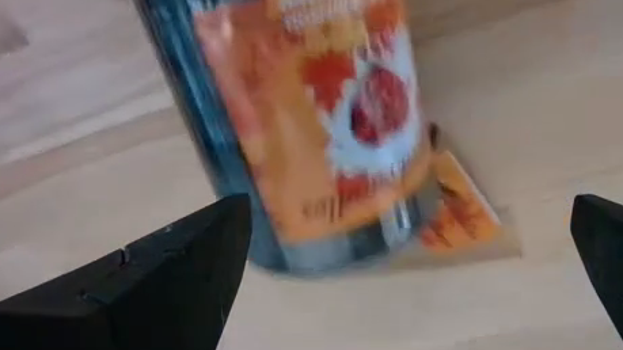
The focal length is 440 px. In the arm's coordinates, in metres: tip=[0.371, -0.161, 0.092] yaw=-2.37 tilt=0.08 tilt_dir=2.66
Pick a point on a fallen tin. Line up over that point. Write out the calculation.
Fallen tin: at (307, 95)
Spot straight below the gripper: (403, 171)
Gap right in the image ≈ -0.026 m
Gap up in the image ≈ 0.027 m
Image right, in the arm's axes = (cos(yaw), sin(yaw)) = (cos(-2.37), sin(-2.37)) = (-0.717, -0.697)
Image up, in the arm's axes = (-sin(yaw), cos(yaw)) = (0.697, -0.717)
Move = gap right * image right + gap up * image up = -0.026 * (-0.717, -0.697) + 0.027 * (0.697, -0.717) = (0.037, -0.001) m
Target = tip + move = (0.371, -0.161) + (0.037, -0.001) = (0.408, -0.162) m
Distance to move = sqrt(0.037^2 + (-0.001)^2) = 0.037 m
Lined up before moving (within 0.02 m)? 0.037 >= 0.02, so no
